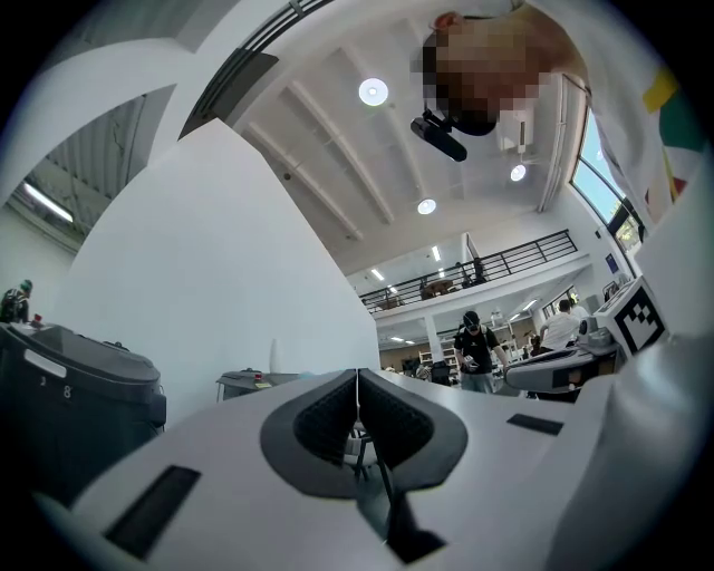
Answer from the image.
### Tell me if pixel [403, 360] is beyond 1000 cm from the camera. True or false?
False.

### Who's closer to the camera, pixel [325, 320] or pixel [418, 171]? Tell me briefly.
Of pixel [325, 320] and pixel [418, 171], the shallower in depth is pixel [325, 320].

### Say how much deeper pixel [420, 194] sits than pixel [276, 276]. Round it. Tell me briefly.
Relative to pixel [276, 276], pixel [420, 194] is further back by 320 cm.

### Distance from camera: which is greater, pixel [421, 181] or pixel [330, 224]? Tell me briefly.
Seen from the camera, of pixel [421, 181] and pixel [330, 224] the further one is pixel [330, 224].

### Between pixel [418, 171] and pixel [330, 224], how far is it? Round it. Tell me briefly.
Pixel [330, 224] and pixel [418, 171] are 328 cm apart.

